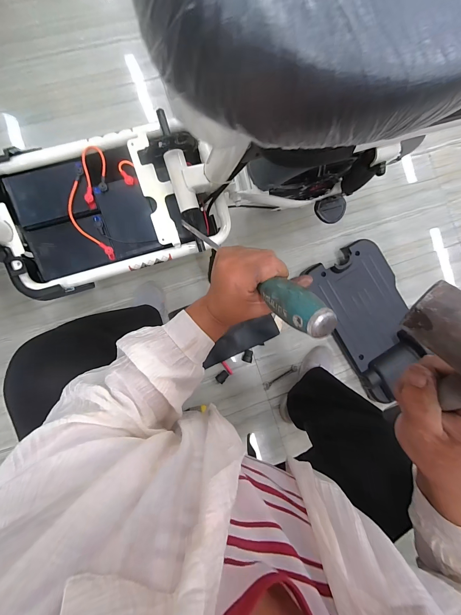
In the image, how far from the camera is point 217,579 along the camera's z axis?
0.145m

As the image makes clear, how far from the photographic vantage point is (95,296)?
0.763m

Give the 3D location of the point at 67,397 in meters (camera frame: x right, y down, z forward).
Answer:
(-0.187, 0.103, 0.302)

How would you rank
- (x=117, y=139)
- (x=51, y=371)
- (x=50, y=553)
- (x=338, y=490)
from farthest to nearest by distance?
(x=117, y=139) → (x=51, y=371) → (x=338, y=490) → (x=50, y=553)

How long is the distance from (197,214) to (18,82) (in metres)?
0.764

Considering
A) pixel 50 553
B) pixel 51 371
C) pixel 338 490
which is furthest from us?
pixel 51 371

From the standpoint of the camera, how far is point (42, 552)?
0.446 feet

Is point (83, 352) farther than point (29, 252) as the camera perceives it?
No

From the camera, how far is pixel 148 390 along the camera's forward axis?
0.967 ft

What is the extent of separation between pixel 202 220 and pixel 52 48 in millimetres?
802

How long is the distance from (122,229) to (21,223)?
18.5 cm

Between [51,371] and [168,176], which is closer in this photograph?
[51,371]

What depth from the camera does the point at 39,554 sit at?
134 mm

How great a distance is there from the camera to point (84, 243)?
53.5cm

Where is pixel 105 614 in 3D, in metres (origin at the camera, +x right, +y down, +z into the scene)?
(-0.057, 0.140, 0.120)

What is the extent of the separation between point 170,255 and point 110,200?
16.0 cm

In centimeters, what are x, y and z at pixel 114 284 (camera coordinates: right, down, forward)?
(-34.1, -6.7, 77.7)

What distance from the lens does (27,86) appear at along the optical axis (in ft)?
2.581

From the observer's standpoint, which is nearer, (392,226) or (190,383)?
(190,383)

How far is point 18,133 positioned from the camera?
800 mm

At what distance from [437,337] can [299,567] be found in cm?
20.2

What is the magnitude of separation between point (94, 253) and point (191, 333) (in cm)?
36.2

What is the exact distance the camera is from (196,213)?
54.1 centimetres
